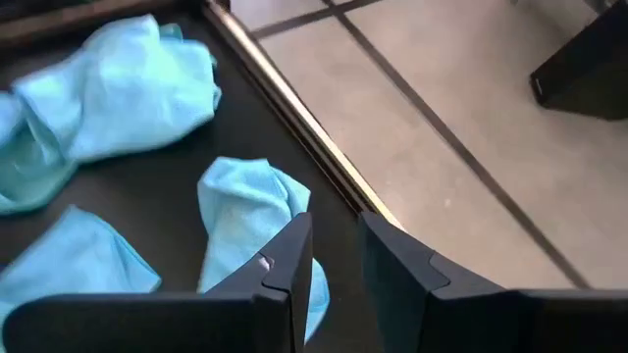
Input: I want to know how far the far-middle towel near x=245, y=212 is from the camera.
Output: Around 0.38 metres
Input: Give me the direct distance from pixel x=498, y=181 to the far-middle towel near x=245, y=212.
Output: Around 1.59 metres
Input: Pixel x=573, y=226 from pixel x=532, y=37, distance?
Output: Around 1.37 metres
